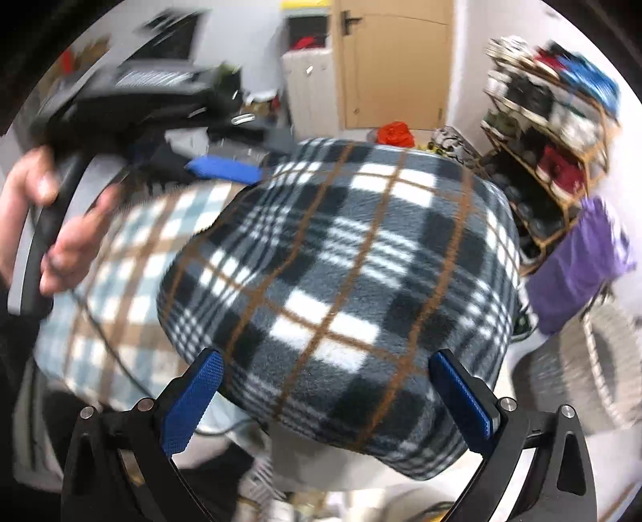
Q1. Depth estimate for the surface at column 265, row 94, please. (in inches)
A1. The estimated depth of the surface at column 265, row 94 from the camera is 47.3 inches.

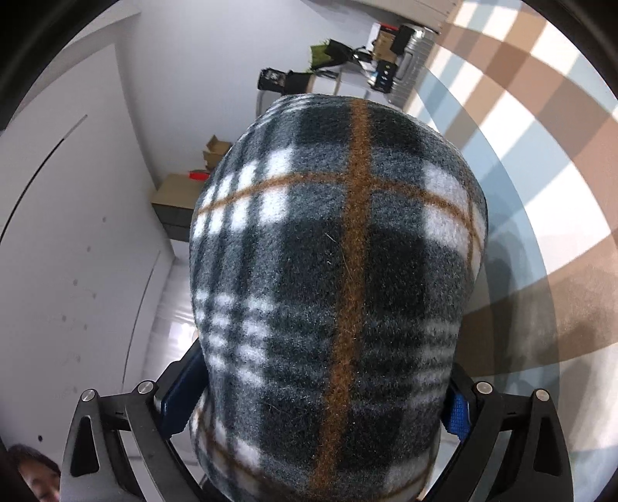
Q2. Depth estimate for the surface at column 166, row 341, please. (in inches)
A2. The estimated depth of the surface at column 166, row 341 from the camera is 110.8 inches.

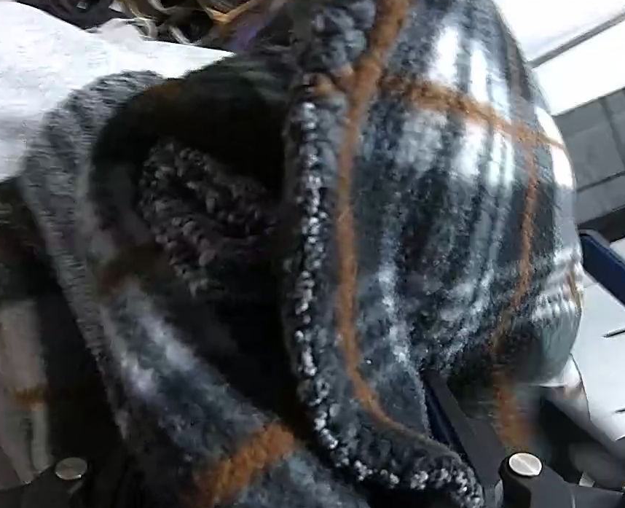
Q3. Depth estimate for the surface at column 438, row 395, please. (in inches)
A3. The estimated depth of the surface at column 438, row 395 from the camera is 3.5 inches.

